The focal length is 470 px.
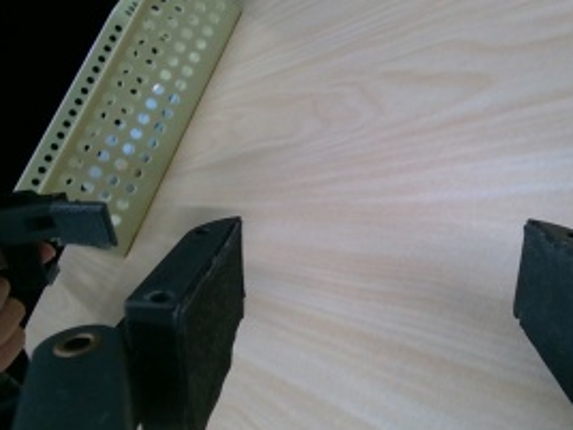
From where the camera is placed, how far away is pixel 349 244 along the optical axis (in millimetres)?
197

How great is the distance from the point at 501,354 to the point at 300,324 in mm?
93

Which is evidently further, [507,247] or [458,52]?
[458,52]

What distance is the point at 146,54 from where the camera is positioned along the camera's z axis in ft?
1.364

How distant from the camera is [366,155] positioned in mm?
213

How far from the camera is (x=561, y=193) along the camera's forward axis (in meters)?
0.130

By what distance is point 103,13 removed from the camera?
109.2cm

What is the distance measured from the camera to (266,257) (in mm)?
245

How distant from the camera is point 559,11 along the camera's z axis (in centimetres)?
15.8

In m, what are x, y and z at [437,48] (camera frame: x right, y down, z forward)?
(0.068, -0.075, 0.204)

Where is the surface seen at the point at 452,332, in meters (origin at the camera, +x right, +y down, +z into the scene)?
(0.052, 0.037, 0.141)

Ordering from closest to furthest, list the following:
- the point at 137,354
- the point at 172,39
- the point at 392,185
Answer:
the point at 137,354 < the point at 392,185 < the point at 172,39

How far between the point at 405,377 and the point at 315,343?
0.049m

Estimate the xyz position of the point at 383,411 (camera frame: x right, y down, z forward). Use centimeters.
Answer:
(3.2, 6.4, 14.9)

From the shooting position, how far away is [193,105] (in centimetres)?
44.5

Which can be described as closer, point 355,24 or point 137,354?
point 137,354

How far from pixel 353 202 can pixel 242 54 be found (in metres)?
0.253

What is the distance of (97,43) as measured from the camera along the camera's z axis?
579 mm

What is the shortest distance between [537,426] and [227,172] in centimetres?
25.5

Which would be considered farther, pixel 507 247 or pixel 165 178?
pixel 165 178

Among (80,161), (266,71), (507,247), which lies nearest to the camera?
(507,247)

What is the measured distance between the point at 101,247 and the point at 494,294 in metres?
0.213

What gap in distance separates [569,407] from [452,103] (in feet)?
0.391
